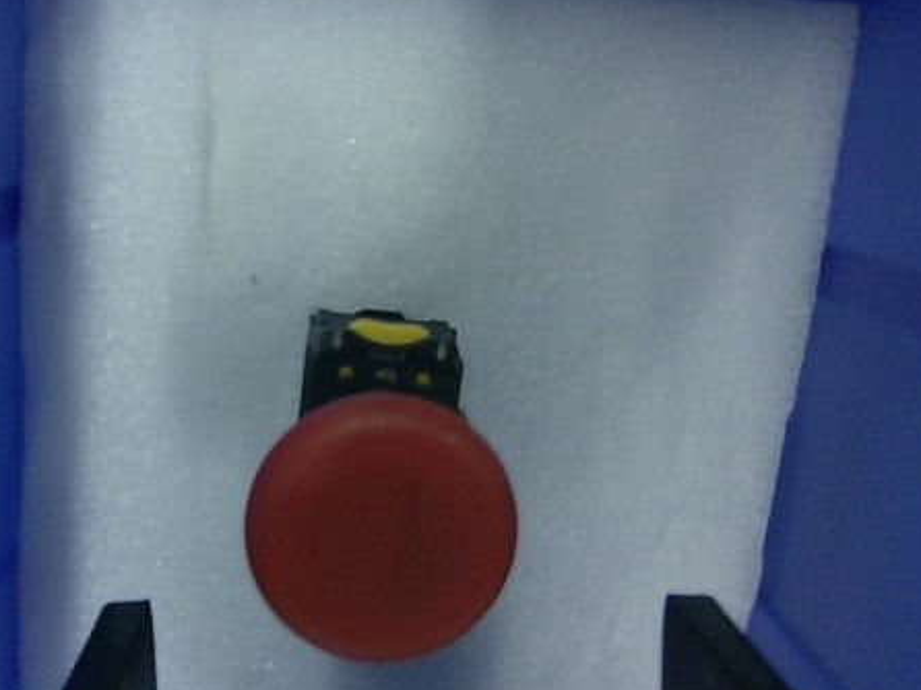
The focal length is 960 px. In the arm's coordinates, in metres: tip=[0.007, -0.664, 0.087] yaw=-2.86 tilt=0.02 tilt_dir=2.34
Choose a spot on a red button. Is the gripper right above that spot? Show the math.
Red button: at (378, 523)
Spot straight below the gripper: (382, 515)
Offset right in the picture ≈ -0.005 m
Offset up in the picture ≈ 0.030 m
Picture right, in the arm's axes = (cos(yaw), sin(yaw)) = (cos(-2.86), sin(-2.86)) = (-0.961, -0.278)
Picture up, in the arm's axes = (-sin(yaw), cos(yaw)) = (0.278, -0.961)
Move = offset right · picture right + offset up · picture up = -0.005 · (-0.961, -0.278) + 0.030 · (0.278, -0.961) = (0.013, -0.027) m
Goal = tip + move = (0.007, -0.664) + (0.013, -0.027) = (0.020, -0.691) m
Length of the move = √(0.013² + (-0.027)²) = 0.030 m
Lined up (within 0.02 m)? 0.030 ≥ 0.02, so no
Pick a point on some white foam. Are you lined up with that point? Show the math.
White foam: at (577, 170)
Spot straight below the gripper: (382, 515)
Offset right in the picture ≈ 0.042 m
Offset up in the picture ≈ 0.075 m
Picture right, in the arm's axes = (cos(yaw), sin(yaw)) = (cos(-2.86), sin(-2.86)) = (-0.961, -0.278)
Picture up, in the arm's axes = (-sin(yaw), cos(yaw)) = (0.278, -0.961)
Move = offset right · picture right + offset up · picture up = 0.042 · (-0.961, -0.278) + 0.075 · (0.278, -0.961) = (-0.020, -0.084) m
Goal = tip + move = (0.007, -0.664) + (-0.020, -0.084) = (-0.013, -0.748) m
Length of the move = √((-0.020)² + (-0.084)²) = 0.086 m
Lined up (within 0.02 m)? 0.086 ≥ 0.02, so no
